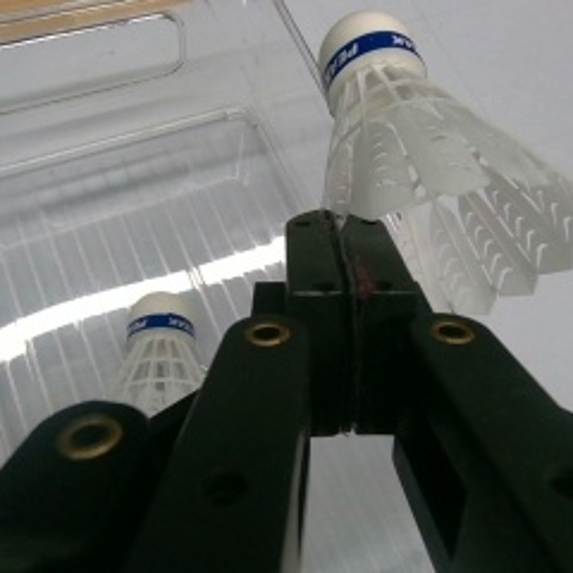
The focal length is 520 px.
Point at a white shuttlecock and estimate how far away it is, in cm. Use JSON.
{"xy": [161, 376], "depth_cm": 17.5}
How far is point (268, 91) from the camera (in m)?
0.273
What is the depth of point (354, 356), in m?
0.090
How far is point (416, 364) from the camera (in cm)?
7.7
